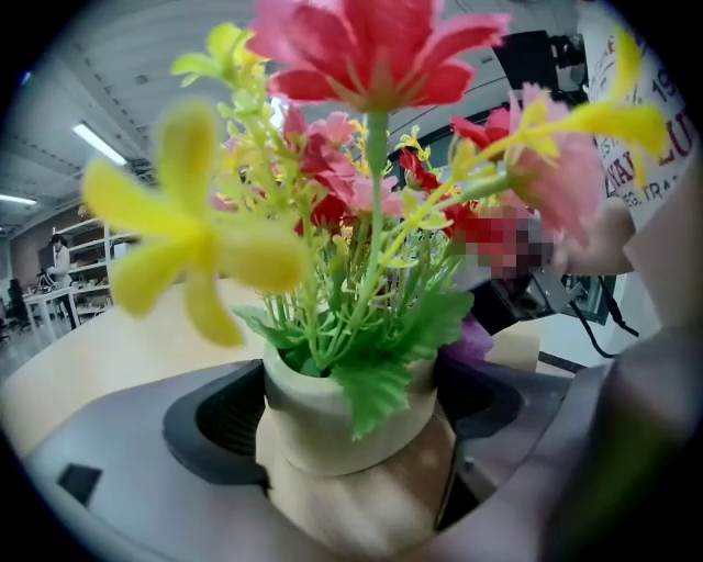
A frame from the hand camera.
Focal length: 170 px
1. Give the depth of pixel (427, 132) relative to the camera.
186.5 centimeters
